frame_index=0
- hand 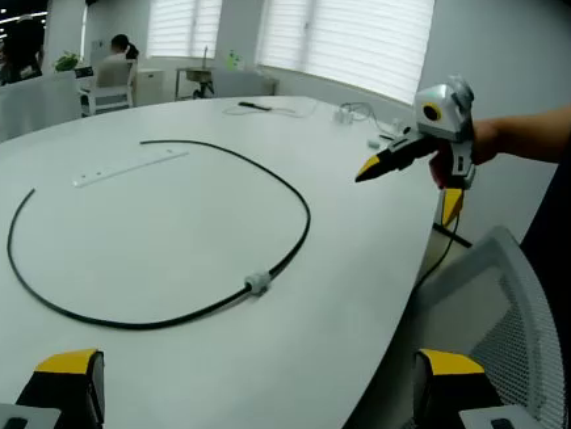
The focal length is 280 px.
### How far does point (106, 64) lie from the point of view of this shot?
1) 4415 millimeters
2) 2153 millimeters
2)

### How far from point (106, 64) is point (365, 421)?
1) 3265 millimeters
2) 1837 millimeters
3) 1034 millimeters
1)

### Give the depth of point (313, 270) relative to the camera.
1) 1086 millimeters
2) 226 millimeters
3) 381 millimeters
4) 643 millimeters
3)

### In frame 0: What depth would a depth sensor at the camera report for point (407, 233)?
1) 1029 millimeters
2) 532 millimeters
2)

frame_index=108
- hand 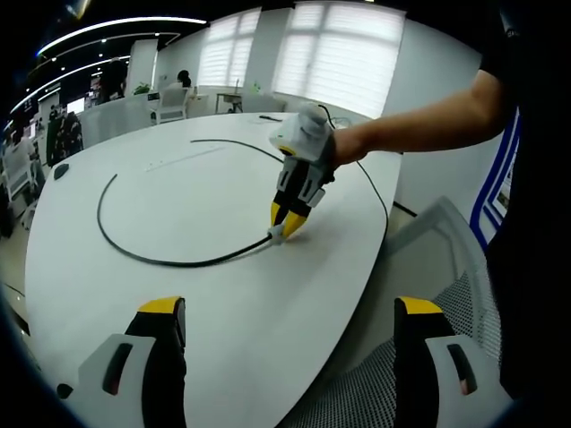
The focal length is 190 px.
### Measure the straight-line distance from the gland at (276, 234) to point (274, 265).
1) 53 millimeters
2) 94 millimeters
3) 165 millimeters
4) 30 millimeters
1)

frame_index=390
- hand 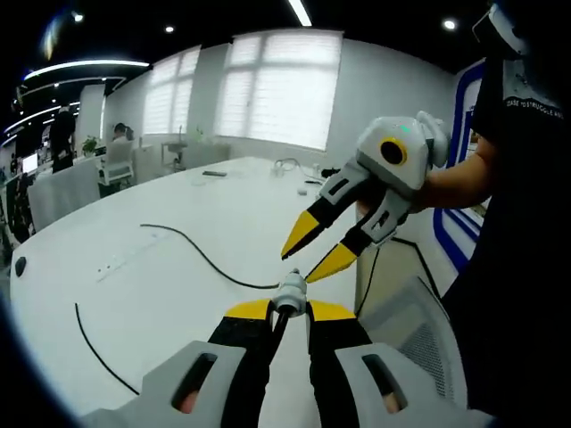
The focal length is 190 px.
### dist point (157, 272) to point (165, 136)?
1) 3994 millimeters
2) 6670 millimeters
1)

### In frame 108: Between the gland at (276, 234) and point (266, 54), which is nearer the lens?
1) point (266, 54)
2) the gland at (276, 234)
2)

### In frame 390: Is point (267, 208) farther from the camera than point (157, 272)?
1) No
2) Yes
2)

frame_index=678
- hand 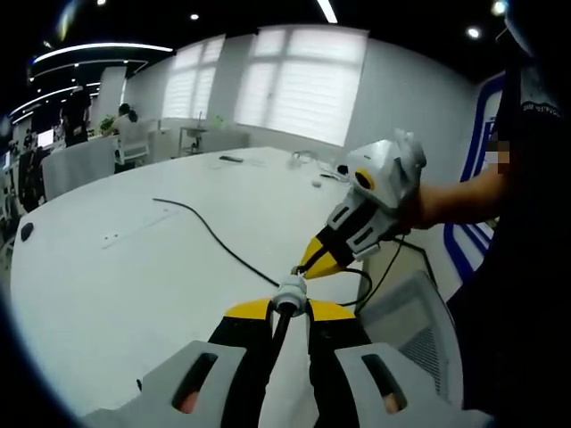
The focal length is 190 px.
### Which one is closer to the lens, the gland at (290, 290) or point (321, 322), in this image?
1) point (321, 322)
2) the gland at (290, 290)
1)

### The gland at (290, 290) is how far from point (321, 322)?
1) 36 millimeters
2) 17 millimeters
1)

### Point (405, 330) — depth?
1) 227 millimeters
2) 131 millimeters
1)

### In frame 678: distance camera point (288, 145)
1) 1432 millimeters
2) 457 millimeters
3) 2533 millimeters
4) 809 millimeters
3)

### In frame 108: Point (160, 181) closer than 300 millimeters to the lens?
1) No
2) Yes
1)

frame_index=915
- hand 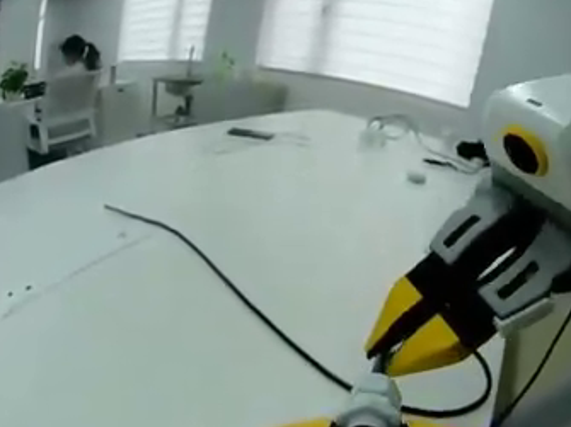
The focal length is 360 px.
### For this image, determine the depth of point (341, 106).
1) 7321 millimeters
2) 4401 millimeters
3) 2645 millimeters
3)

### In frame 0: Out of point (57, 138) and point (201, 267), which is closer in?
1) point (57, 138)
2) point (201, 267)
2)

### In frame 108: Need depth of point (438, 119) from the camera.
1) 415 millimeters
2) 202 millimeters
2)

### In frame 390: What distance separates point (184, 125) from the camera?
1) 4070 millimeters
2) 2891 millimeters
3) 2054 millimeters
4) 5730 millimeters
2)

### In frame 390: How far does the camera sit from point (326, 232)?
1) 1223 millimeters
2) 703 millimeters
2)

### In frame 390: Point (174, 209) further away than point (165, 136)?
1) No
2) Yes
1)

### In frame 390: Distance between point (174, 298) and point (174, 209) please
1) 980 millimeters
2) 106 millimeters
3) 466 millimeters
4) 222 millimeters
3)

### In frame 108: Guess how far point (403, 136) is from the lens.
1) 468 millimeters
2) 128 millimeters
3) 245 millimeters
3)

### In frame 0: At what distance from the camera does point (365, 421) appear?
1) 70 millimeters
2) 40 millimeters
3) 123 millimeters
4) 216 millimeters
4)

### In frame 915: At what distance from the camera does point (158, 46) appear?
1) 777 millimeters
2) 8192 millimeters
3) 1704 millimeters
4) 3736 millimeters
4)

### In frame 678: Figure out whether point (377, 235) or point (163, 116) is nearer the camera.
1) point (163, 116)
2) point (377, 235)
2)

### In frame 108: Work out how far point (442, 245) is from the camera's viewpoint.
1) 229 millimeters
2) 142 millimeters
1)

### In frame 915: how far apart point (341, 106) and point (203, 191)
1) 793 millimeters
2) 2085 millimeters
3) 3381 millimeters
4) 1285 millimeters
2)

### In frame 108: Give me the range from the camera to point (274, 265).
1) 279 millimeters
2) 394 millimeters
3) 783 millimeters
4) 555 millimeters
1)

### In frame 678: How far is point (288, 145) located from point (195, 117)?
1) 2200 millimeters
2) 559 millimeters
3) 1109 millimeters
1)

